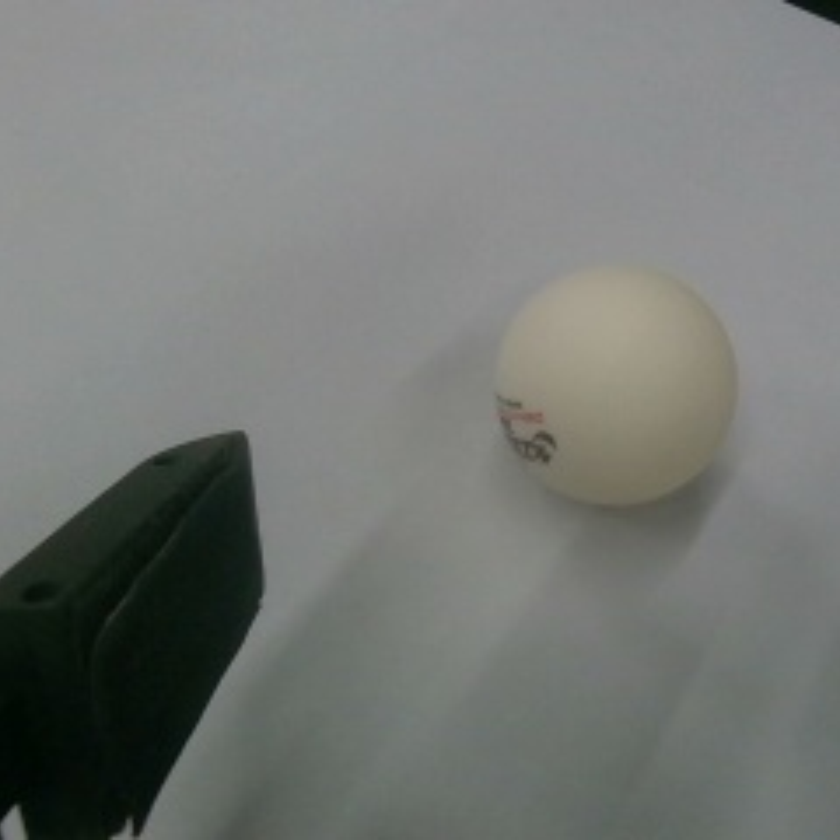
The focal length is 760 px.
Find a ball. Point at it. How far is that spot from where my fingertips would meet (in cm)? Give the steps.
Where the fingertips would meet: pixel (569, 470), depth ≈ 11.4 cm
Ball: pixel (614, 383), depth ≈ 11.3 cm
Ahead = object depth − fingertip depth = 11.3 − 11.4 = -0.1 cm
Right of the fingertips ≈ 0.7 cm
Down from the fingertips ≈ -1.3 cm
Distance = √(ahead² + right² + down²) = √((-0.1)² + 0.7² + (-1.3)²) = 1.5 cm
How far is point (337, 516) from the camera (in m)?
0.13
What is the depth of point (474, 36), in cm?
23.3
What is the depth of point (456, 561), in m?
0.13
